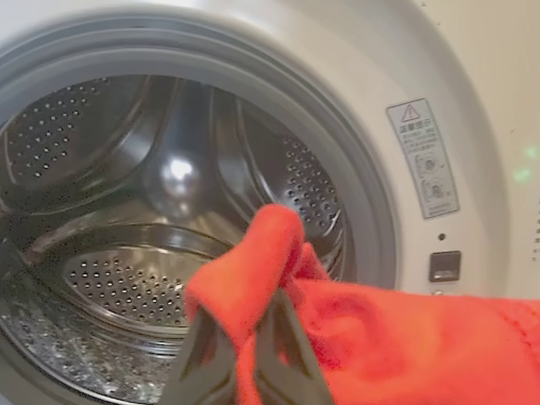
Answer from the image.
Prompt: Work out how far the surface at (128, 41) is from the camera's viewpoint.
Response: 305 mm, roughly.

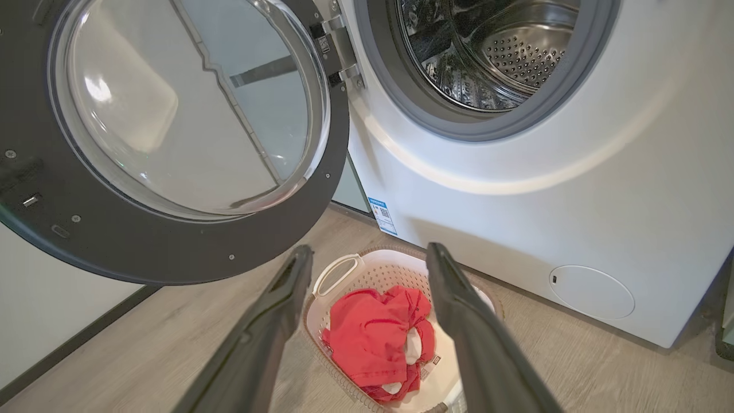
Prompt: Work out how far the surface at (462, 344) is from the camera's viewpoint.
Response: 71 mm, roughly.

